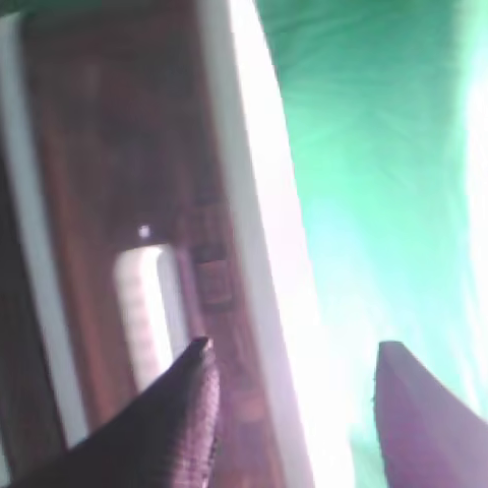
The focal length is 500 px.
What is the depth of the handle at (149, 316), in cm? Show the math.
True span ≈ 2.5 cm
Endpoints: (123, 322), (183, 310)
Span in pixels = √((183 − 123)² + (322 − 310)²) = 61 px
Distance = focal length × true span / span in pixels = 500 × 2.5 / 61 = 20.5 cm
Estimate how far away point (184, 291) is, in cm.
21.1
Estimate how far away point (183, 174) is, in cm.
20.9
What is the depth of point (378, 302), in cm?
40.9
